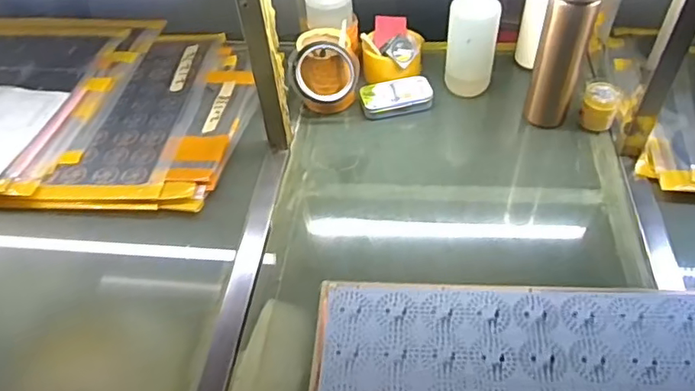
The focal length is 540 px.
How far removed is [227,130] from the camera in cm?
84.9

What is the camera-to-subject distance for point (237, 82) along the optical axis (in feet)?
3.151

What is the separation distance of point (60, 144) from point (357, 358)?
1.931 feet

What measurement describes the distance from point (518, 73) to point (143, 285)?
710mm

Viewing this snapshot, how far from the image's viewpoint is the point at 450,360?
1.859 feet

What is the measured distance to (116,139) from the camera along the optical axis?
0.852m

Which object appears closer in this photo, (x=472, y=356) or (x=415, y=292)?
(x=472, y=356)

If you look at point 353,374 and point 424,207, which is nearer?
point 353,374

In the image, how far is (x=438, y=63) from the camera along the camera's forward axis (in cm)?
90.6

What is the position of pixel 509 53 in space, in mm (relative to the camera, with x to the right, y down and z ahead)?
(290, -251, 962)

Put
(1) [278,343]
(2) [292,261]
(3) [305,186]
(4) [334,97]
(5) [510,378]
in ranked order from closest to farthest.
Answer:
(5) [510,378], (1) [278,343], (2) [292,261], (3) [305,186], (4) [334,97]

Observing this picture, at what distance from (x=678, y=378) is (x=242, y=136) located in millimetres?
657

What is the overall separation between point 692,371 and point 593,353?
98mm

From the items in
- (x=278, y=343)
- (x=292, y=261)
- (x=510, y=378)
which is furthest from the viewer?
(x=292, y=261)

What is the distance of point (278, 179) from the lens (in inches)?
30.75

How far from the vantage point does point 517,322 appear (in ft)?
1.932

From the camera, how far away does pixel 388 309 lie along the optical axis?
0.613 meters

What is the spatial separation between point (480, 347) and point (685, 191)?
36.0 centimetres

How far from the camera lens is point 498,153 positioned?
980 millimetres

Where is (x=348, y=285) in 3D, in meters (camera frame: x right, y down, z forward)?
(0.002, 0.109, 0.641)

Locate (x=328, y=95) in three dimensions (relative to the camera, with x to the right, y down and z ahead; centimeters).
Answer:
(-2.9, -15.9, 86.3)

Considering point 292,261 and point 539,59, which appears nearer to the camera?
point 292,261

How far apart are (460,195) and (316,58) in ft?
0.983
